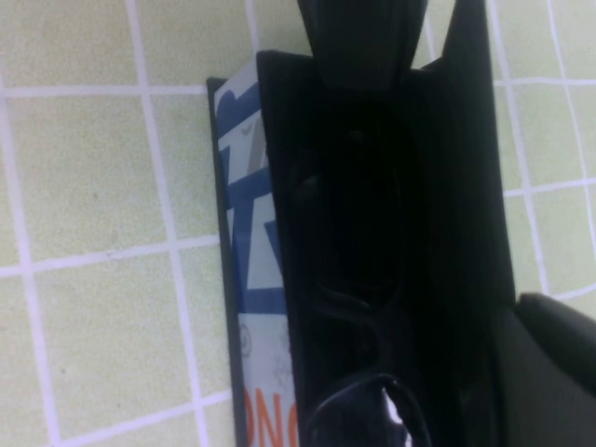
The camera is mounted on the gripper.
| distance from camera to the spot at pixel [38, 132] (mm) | 158 |
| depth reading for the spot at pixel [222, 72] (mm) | 186 |
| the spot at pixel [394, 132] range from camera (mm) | 168 |
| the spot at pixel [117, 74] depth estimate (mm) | 170 |
